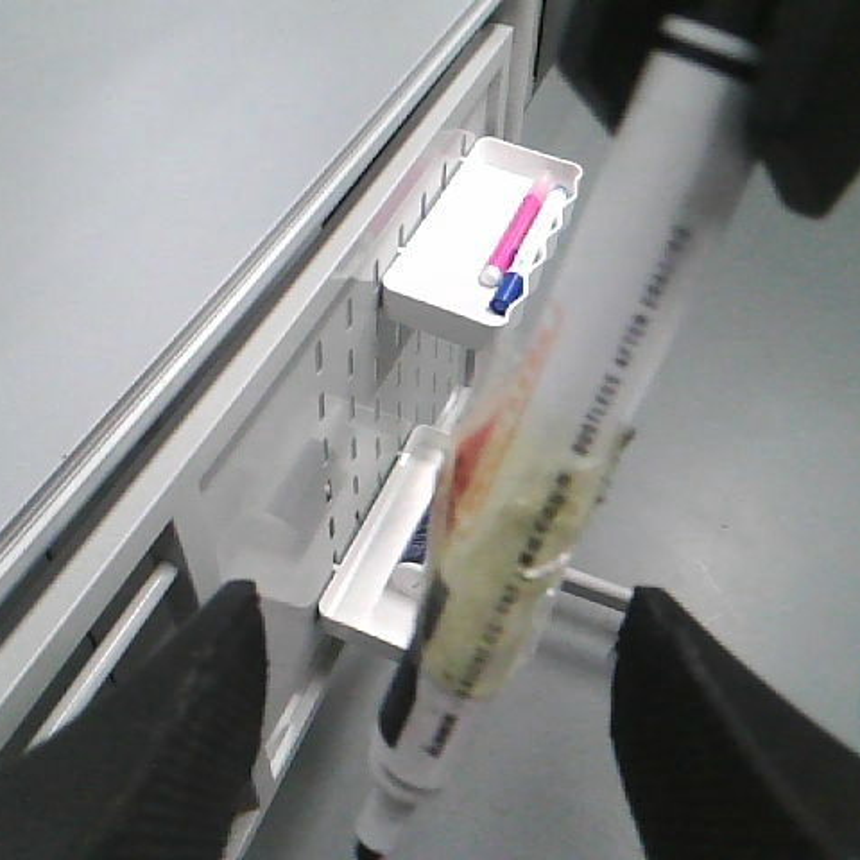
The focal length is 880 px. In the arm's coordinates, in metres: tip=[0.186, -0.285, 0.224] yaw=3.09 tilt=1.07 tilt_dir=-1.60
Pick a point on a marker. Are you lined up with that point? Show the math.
Marker: at (590, 412)
Going straight down, the gripper lands at: (443, 695)
Gap right in the picture ≈ 0.017 m
Gap up in the picture ≈ 0.018 m
Picture right, in the arm's axes = (cos(yaw), sin(yaw)) = (cos(3.09), sin(3.09)) = (-0.999, 0.052)
Picture up, in the arm's axes = (-sin(yaw), cos(yaw)) = (-0.052, -0.999)
Move = gap right × picture right + gap up × picture up = 0.017 × (-0.999, 0.052) + 0.018 × (-0.052, -0.999) = (-0.018, -0.017) m
New position = tip + move = (0.186, -0.285) + (-0.018, -0.017) = (0.168, -0.302) m
Distance to move = √((-0.018)² + (-0.017)²) = 0.025 m
Lined up (within 0.02 m)? 0.025 ≥ 0.02, so no
